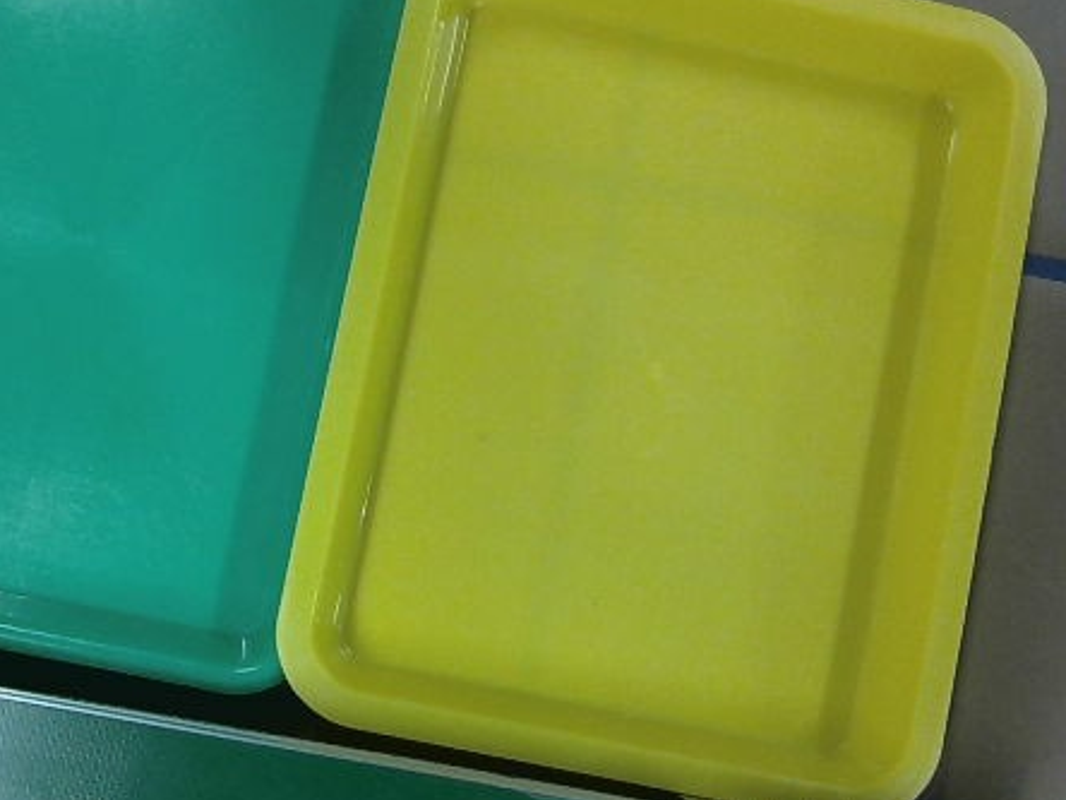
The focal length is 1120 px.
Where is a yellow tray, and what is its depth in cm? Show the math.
Position in the image: (642, 515)
Endpoints: (345, 302), (993, 431)
Apparent span = sqrt((993 - 345)**2 + (431 - 302)**2) = 661 px
Real span ~ 25.9 cm
Depth = focal length * real span / apparent span = 1120 * 25.9 / 661 = 43.9 cm
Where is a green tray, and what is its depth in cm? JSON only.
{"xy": [13, 383], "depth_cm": 45.5}
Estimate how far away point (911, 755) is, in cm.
42.8
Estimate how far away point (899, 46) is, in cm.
45.8
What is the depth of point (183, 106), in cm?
46.5
